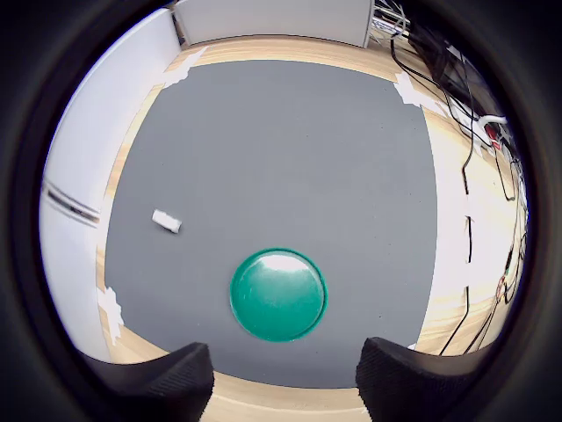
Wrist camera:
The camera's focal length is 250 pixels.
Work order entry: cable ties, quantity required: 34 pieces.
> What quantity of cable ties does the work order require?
34 pieces
> From where this photo was taken, how far away is the spot at <269, 198>? I need it in inches. A rough figure will do.
9
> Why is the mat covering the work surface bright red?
The mat is grey, not red.
> What's the depth of the lid near <278, 294> in this frame? I need it in inches. A rough figure will do.
8
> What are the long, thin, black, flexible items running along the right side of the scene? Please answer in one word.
Cables
> Estimate the distance between the camera and the spot near <166, 221>. I need it in inches. A rough figure will do.
8
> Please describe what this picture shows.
The picture shows a wide-angle view of a grey mat on a wooden surface, with a round green object and a small white object resting on it, dark gripper fingers at the bottom edge, and cables along the right side.
